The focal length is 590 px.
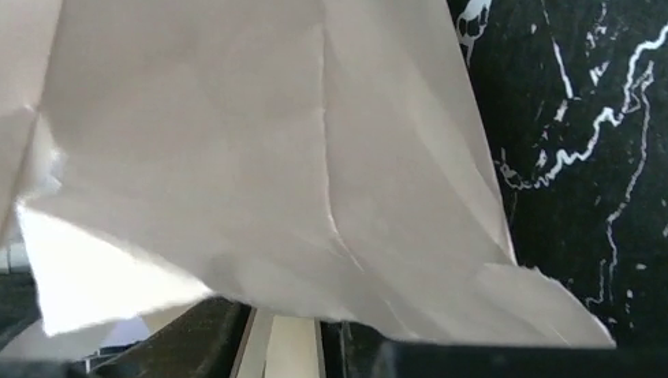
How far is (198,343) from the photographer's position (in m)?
0.085

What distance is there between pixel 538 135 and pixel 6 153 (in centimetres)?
14.1

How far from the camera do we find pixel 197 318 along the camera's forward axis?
0.315ft

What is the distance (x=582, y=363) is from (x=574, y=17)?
0.146m

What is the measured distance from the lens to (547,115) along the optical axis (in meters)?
0.170

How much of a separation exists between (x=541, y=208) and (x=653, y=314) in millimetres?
44

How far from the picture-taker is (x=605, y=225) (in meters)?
0.150

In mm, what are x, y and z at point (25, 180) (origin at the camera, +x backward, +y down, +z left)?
(-78, -1, 41)

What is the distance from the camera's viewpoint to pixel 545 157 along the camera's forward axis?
170mm

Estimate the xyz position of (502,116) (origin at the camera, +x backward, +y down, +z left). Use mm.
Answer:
(-188, -23, -53)

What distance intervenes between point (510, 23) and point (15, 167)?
152 millimetres

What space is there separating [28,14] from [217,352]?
54 millimetres

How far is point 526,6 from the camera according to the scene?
0.177 meters

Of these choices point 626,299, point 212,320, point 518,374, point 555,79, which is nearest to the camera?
point 518,374

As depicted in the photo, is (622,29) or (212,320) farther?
(622,29)

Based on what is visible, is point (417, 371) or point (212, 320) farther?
point (212, 320)

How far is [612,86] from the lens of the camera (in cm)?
14.8

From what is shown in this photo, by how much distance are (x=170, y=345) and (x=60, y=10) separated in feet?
0.166

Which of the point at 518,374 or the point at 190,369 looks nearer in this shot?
the point at 518,374

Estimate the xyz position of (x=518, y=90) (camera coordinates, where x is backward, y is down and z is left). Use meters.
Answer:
(-0.180, -0.030, -0.056)

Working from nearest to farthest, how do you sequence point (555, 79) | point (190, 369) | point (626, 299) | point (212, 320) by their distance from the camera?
point (190, 369) → point (212, 320) → point (626, 299) → point (555, 79)

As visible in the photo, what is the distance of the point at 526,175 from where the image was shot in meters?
0.178

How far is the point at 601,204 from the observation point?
0.151 m
